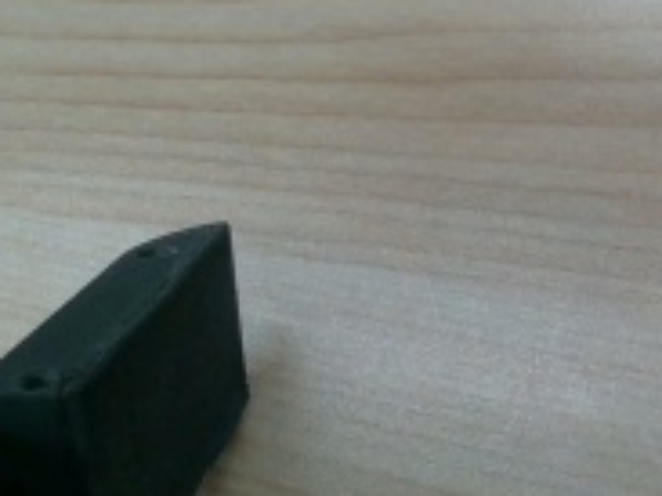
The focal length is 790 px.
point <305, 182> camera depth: 12 centimeters
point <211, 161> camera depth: 13 centimeters
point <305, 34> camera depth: 13 centimeters
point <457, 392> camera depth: 10 centimeters
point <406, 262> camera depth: 11 centimeters
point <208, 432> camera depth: 9 centimeters
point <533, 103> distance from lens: 12 centimeters
